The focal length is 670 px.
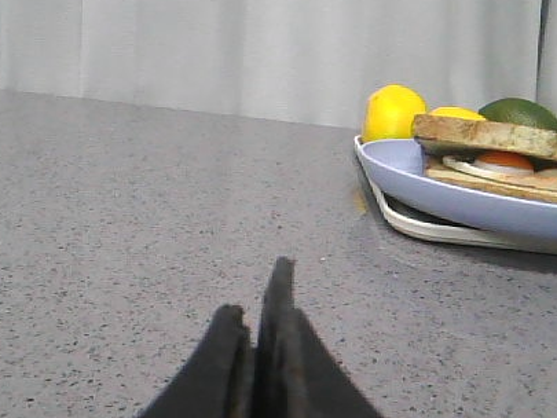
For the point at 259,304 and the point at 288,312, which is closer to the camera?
the point at 288,312

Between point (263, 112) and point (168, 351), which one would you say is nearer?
point (168, 351)

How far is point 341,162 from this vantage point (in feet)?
2.118

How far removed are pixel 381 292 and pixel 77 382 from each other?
179 mm

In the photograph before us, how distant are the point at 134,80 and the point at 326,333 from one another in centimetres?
51.9

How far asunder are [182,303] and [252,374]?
238 millimetres

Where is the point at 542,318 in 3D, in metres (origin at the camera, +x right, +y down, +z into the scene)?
(0.144, 0.060, 0.375)

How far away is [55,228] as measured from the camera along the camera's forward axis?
1.371ft

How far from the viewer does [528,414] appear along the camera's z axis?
28.8cm

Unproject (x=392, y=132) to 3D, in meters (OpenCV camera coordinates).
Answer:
(0.106, -0.071, 0.631)

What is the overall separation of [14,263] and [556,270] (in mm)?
334

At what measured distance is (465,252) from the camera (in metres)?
0.456

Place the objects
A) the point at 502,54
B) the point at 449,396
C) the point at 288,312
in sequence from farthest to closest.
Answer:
1. the point at 502,54
2. the point at 449,396
3. the point at 288,312

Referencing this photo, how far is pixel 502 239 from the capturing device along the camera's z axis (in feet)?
1.489

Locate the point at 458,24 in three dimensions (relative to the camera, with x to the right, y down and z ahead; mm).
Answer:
(200, -205, 753)

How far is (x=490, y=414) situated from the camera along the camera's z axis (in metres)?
0.285

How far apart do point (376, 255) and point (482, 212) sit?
7.2cm

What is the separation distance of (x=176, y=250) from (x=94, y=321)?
0.095m

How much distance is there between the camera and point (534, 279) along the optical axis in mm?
426

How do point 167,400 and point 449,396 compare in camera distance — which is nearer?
point 167,400

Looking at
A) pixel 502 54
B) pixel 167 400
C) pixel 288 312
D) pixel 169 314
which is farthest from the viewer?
pixel 502 54

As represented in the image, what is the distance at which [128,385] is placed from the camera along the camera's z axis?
0.276m

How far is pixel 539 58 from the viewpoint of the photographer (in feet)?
2.504
